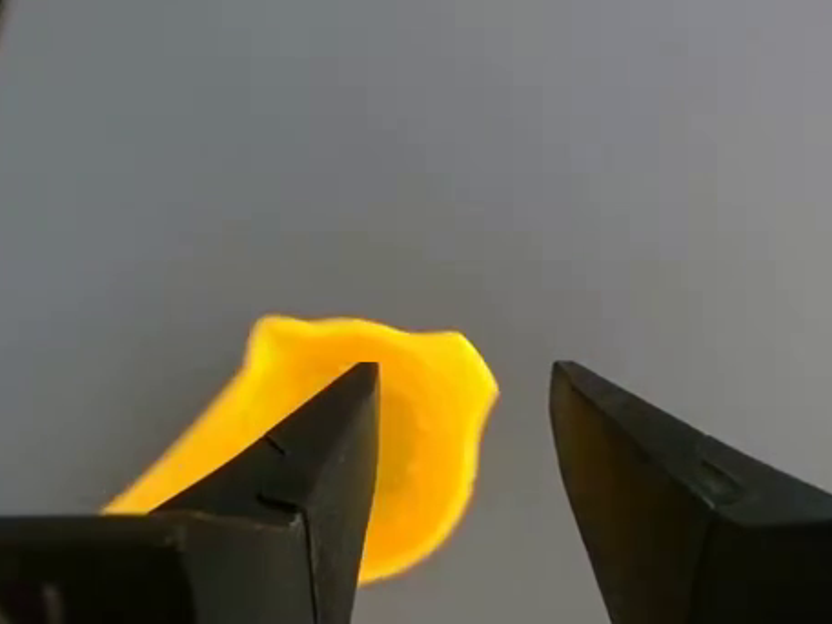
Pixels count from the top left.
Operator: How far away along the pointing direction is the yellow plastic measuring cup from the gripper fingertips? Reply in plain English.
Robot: Approx. 0.6 cm.
